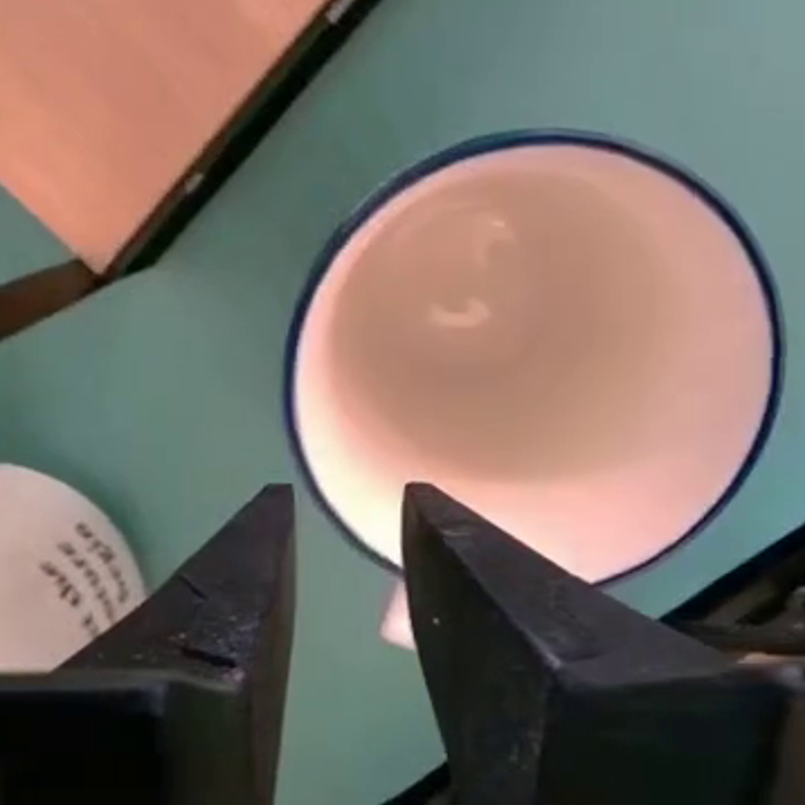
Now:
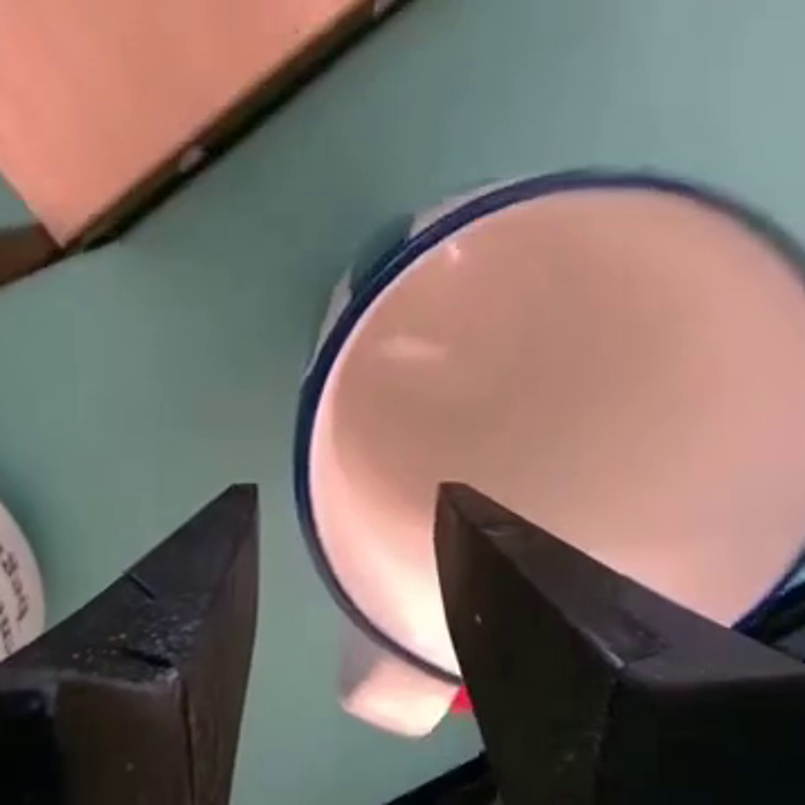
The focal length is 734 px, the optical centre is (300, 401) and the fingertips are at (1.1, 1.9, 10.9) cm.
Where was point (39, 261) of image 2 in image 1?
[83, 290]
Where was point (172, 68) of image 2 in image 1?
[159, 111]
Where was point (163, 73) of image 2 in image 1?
[157, 119]
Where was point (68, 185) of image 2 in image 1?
[96, 223]
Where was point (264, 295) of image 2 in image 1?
[283, 294]
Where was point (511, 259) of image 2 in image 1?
[486, 220]
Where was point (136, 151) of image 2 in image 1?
[148, 187]
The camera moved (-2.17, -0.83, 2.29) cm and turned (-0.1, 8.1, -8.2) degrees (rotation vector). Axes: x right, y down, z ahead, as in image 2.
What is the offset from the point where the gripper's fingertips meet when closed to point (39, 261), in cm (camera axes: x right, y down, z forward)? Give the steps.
Match in image 1: (83, 290)
Lens distortion: small
With the camera's turn undone = (83, 290) rotated by (0.1, -8.1, 8.2) degrees = (-16, 244)
Shift in x = -16 - 39 = -55 px
Pixels from centre = -16 - 300 = -316 px
Depth = (focal length × move right - pixels from centre × move ahead) / shift = (734 × (-2.17) - (-316) × 2.29) / (-55) = (-1592.78 - (-723.64)) / (-55) = -869.14 / (-55) = 15.8 cm
Right of the camera = (x - centre x) × depth / focal length = (39 - 300) × 15.8 / 734 = -5.6 cm
Down from the camera = (y - centre y) × depth / focal length = (261 - 401) × 15.8 / 734 = -3.0 cm
From the fingertips = (right, down, depth) - fingertips = (-5.6, -3.0, 15.8) - (1.1, 1.9, 10.9) = (-6.7, -4.9, 4.9) cm
Between the fingers? no
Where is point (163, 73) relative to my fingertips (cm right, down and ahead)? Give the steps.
Match in image 1: (157, 119)
Lens distortion: small
With the camera's turn undone = (157, 119) rotated by (0.1, -8.1, 8.2) degrees = (90, 82)
Shift in x = 90 - 163 = -73 px
Pixels from centre = 90 - 300 = -210 px
Depth = (focal length × move right - pixels from centre × move ahead) / shift = (734 × (-2.17) - (-210) × 2.29) / (-73) = (-1592.78 - (-480.9)) / (-73) = -1111.88 / (-73) = 15.2 cm
Right of the camera = (x - centre x) × depth / focal length = (163 - 300) × 15.2 / 734 = -2.8 cm
Down from the camera = (y - centre y) × depth / focal length = (73 - 401) × 15.2 / 734 = -6.8 cm
From the fingertips = (right, down, depth) - fingertips = (-2.8, -6.8, 15.2) - (1.1, 1.9, 10.9) = (-3.9, -8.7, 4.3) cm
Between the fingers? no
